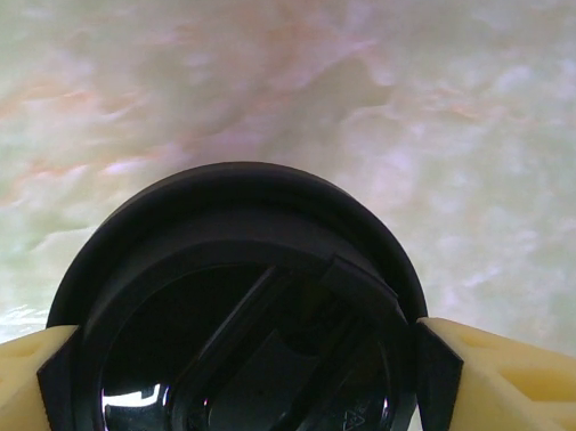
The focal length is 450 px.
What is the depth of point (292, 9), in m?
0.208
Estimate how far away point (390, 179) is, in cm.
22.7
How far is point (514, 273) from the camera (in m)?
0.246
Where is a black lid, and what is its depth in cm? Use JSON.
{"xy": [243, 300], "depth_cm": 8.8}
